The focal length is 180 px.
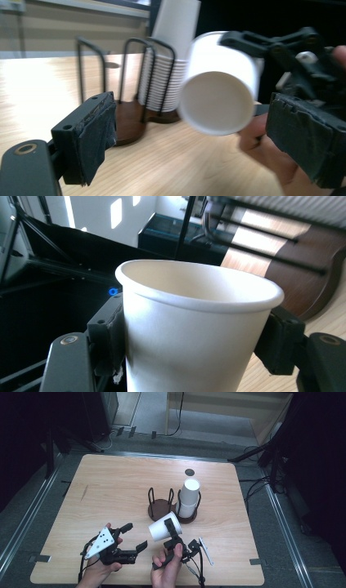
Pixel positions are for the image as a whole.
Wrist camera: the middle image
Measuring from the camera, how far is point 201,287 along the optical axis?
0.119 meters

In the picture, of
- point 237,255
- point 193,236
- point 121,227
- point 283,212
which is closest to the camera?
point 283,212

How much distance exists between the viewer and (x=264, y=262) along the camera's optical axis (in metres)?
0.297

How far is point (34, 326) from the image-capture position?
145.9 centimetres

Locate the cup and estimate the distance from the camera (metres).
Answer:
(196, 331), 0.054 metres

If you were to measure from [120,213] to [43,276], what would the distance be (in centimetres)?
262.1

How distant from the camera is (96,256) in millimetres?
1492

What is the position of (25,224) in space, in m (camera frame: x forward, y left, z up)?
(1.387, 1.156, 0.542)

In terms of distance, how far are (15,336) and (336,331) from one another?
1772mm

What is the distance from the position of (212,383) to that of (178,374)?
0.55 inches

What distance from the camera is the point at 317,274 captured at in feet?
0.538

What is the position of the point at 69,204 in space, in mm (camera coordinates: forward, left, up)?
(2716, 1585, 1377)

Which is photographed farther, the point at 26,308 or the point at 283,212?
the point at 26,308

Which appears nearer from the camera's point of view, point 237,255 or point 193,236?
point 237,255

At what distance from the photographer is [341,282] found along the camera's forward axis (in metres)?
0.156

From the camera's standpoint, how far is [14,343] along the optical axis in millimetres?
1311

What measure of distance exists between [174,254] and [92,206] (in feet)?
7.954

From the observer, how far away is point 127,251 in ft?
4.696
